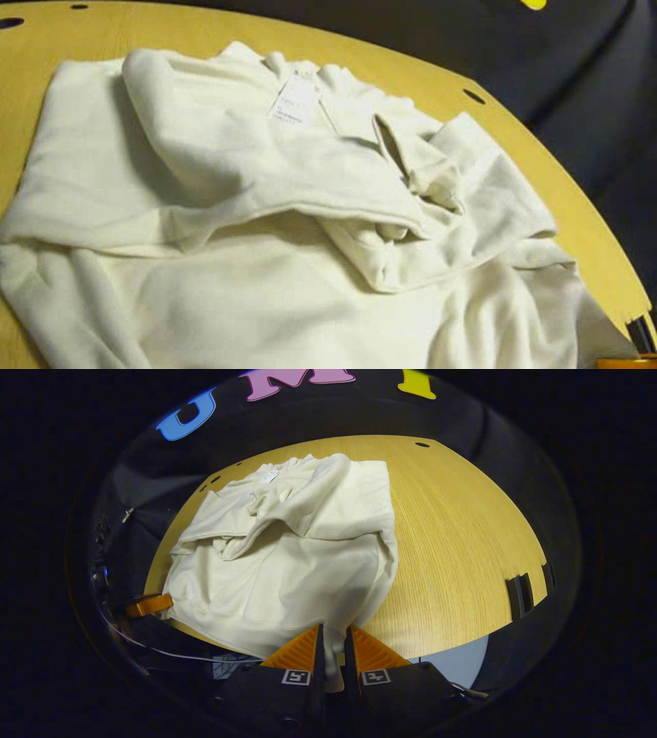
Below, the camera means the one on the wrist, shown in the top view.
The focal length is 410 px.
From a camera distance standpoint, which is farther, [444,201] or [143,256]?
[444,201]

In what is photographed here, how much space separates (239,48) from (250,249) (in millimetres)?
350

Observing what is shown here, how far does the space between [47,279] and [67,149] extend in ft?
0.378

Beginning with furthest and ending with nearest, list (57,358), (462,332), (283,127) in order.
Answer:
(283,127) → (462,332) → (57,358)

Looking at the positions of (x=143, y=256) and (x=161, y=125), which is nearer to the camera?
(x=143, y=256)

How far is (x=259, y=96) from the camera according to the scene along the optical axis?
1.229 feet

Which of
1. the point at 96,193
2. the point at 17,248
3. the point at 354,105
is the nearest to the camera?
the point at 17,248

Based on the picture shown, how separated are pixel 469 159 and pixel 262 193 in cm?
24.9

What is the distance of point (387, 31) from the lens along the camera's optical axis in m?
0.763

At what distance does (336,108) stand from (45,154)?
0.968 ft

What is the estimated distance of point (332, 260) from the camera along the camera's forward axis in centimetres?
23.6

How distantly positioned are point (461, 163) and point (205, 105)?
0.768 feet

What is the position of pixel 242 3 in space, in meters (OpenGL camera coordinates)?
(-0.117, 0.367, -0.639)

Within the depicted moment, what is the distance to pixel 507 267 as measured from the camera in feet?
0.965

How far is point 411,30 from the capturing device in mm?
767

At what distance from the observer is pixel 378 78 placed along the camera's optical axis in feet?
2.113

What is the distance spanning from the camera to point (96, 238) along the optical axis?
178 millimetres

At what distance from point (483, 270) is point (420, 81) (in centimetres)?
53.5

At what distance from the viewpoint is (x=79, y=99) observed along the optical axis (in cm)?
27.9

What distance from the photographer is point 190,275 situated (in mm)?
189

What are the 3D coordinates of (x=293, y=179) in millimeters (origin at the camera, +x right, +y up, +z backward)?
(-19, 3, -219)

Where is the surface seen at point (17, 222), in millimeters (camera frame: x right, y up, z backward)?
(-158, -16, -163)

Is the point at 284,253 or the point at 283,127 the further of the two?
the point at 283,127
